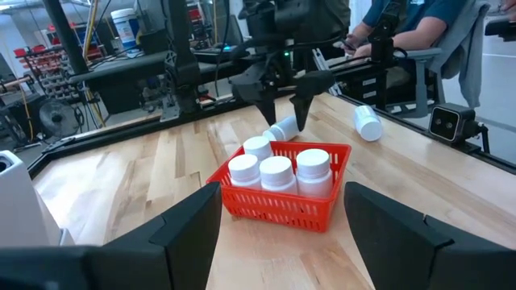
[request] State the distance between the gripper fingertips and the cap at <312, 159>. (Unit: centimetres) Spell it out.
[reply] Eighteen centimetres.
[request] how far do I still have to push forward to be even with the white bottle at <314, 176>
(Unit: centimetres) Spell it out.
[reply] Sixteen centimetres.
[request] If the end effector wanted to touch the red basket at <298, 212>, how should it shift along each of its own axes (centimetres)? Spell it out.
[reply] Three centimetres right; ten centimetres down; fourteen centimetres forward.
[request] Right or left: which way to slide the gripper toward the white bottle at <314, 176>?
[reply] Right.
